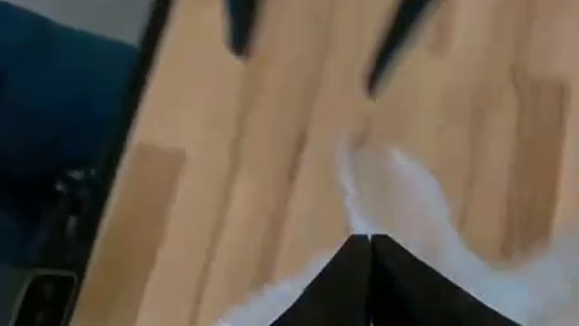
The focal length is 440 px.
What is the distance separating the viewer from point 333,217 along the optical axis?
1.031 feet

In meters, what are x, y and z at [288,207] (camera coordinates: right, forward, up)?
(0.000, 0.323, -0.033)

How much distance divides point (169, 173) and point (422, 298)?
30.4 centimetres

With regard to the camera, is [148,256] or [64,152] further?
[64,152]

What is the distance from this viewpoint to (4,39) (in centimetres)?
53.4

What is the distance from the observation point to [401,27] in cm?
16.2

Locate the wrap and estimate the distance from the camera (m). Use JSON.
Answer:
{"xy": [394, 194], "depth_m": 0.311}

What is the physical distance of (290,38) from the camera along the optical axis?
36.6 centimetres

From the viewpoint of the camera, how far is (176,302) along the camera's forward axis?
318 mm

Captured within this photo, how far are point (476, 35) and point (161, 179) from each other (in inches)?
10.60

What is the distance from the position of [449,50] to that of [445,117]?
56 mm

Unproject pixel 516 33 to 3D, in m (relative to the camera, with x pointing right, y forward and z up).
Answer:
(0.176, 0.328, 0.101)

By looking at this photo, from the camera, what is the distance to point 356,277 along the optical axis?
7.6 cm

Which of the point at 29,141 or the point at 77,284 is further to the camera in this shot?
the point at 29,141

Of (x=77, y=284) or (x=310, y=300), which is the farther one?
(x=77, y=284)

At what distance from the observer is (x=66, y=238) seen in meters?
0.334

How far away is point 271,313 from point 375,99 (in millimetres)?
175

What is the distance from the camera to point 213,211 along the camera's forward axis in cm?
33.3
